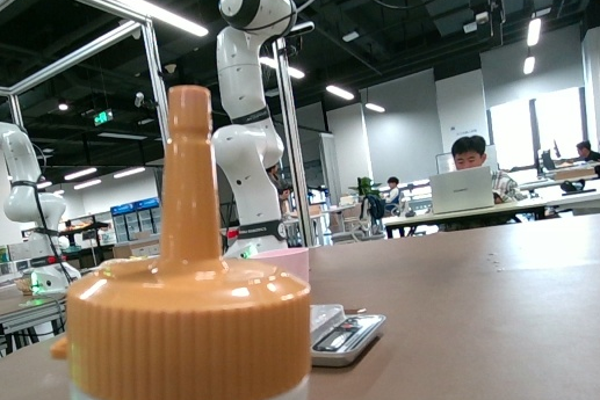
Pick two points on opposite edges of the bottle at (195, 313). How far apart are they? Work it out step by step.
Real size ≈ 4.5 cm
Endpoints: (67, 313), (309, 313)
Apparent size = 309 - 67 = 242 px
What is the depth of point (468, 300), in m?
0.647
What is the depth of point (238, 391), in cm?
7.5
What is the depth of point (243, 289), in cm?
8.1
